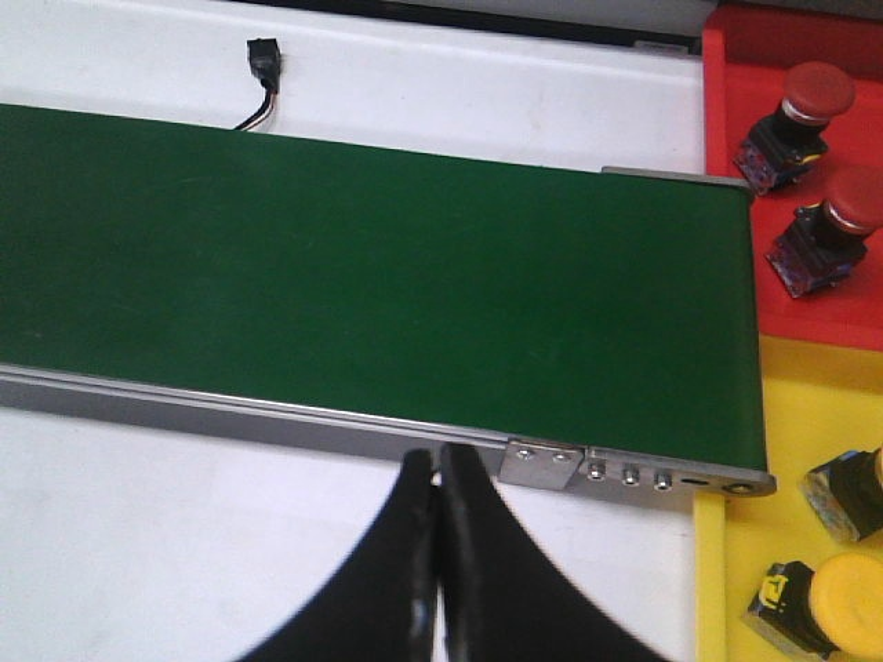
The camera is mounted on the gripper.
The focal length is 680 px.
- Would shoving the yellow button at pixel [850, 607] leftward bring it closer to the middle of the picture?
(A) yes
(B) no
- A
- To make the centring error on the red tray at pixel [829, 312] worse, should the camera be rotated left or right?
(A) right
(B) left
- B
